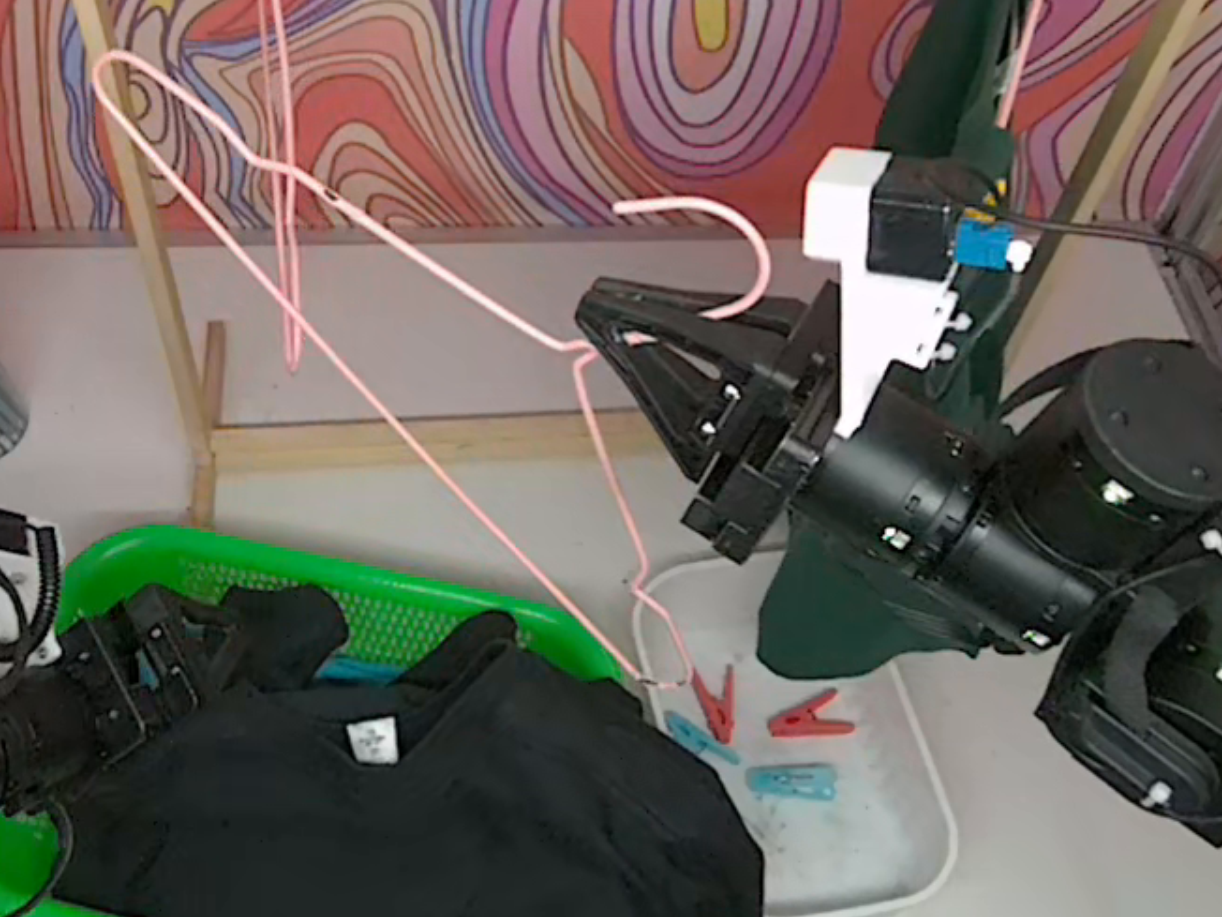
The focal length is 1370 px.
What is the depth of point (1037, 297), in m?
0.943
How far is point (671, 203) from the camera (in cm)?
47.3
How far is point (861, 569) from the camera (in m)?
0.500
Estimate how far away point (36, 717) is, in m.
0.638
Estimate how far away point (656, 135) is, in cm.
119.9
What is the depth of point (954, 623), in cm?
50.4
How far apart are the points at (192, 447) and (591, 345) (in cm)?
57.7
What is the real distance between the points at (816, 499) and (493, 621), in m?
0.418
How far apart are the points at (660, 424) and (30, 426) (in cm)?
71.4
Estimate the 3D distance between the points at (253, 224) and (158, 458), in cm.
28.0
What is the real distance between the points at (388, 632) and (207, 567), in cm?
12.9
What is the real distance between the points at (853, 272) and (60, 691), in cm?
42.8
